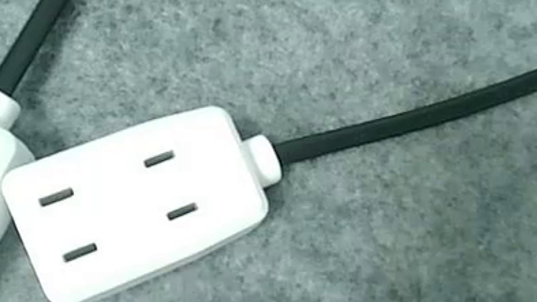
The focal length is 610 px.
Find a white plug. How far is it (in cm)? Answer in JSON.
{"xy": [133, 204], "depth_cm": 12.5}
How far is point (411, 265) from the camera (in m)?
0.152
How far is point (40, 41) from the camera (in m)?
0.142
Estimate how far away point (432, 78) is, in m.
0.157
